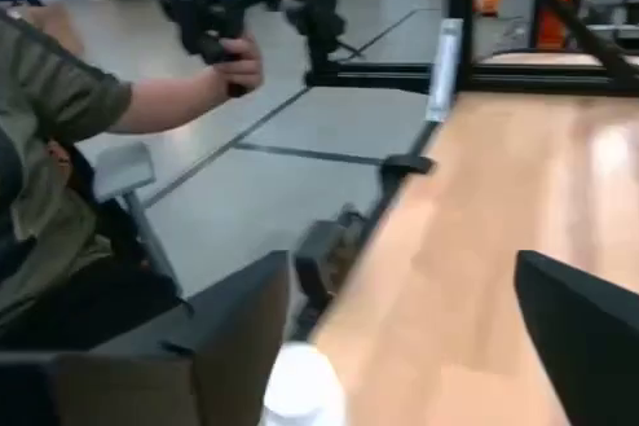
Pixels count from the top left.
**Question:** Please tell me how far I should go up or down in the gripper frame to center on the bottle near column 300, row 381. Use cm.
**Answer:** down: 9 centimeters

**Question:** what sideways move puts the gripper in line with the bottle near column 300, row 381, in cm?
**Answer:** left: 4 centimeters

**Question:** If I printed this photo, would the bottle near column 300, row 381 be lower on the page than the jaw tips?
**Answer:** yes

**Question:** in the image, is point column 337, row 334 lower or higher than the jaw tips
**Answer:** lower

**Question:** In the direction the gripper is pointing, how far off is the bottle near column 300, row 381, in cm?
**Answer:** 6 centimeters

